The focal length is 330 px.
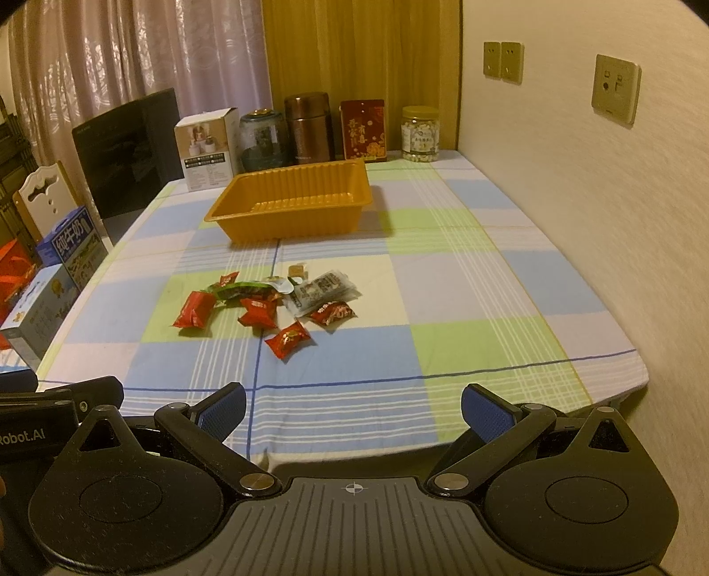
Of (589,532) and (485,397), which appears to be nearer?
(589,532)

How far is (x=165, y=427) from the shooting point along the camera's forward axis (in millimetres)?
73

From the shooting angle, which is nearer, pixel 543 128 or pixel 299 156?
pixel 543 128

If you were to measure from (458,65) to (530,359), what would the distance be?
2.612 ft

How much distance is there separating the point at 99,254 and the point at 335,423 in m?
1.106

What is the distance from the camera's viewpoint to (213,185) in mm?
740

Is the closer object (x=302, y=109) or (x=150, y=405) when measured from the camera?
(x=150, y=405)

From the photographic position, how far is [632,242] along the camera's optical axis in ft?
1.014

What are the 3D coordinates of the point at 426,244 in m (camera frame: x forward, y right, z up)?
(0.502, 0.110, 0.097)

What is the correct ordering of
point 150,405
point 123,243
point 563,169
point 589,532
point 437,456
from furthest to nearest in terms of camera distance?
point 123,243 → point 563,169 → point 150,405 → point 437,456 → point 589,532

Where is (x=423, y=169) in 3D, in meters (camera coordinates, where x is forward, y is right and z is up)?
(0.748, 0.165, 0.336)

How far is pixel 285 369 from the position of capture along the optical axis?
1.119 ft

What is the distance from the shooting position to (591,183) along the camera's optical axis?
36.9 cm

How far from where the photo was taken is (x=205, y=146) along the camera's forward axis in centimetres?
66.6

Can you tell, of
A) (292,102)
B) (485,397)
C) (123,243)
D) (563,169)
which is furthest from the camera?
(292,102)

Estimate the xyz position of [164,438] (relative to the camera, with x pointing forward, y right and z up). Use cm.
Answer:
(7.5, -5.3, -3.6)

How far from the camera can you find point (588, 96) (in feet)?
1.027

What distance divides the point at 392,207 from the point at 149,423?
1.901ft

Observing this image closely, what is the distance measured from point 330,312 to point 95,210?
1.084 m

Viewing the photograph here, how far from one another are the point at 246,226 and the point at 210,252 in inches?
3.31

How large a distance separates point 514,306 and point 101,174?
1239mm

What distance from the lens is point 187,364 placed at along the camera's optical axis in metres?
0.348

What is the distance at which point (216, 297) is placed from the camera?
1.340 ft
